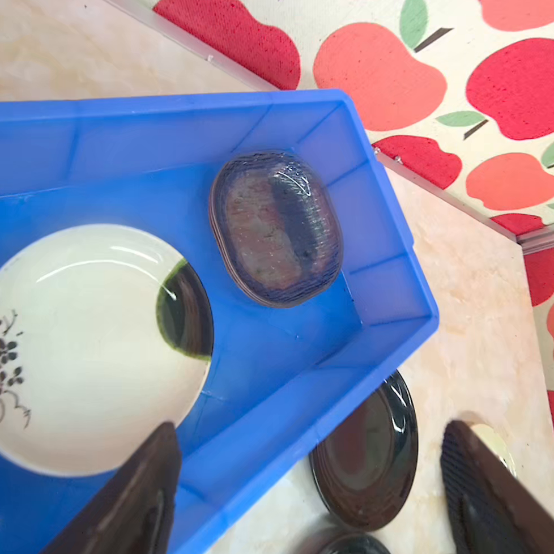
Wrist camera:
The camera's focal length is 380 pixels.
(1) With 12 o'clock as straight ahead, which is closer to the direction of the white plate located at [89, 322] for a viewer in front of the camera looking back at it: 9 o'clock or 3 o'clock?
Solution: 3 o'clock
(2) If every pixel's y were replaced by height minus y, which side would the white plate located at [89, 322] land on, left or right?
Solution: left
